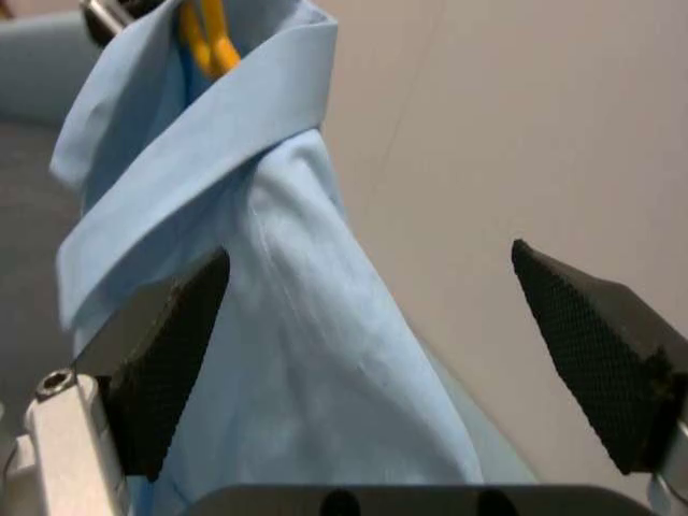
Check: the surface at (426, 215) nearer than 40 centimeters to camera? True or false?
false

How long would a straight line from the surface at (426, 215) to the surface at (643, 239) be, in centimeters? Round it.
Roughly 35 centimeters.

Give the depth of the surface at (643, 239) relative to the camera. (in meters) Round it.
0.53 meters from the camera.

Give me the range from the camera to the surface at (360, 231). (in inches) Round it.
Looks like 33 inches.

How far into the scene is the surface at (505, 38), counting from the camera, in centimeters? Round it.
Around 61 centimeters.

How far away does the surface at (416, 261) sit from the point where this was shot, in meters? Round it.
I'd estimate 0.75 meters.

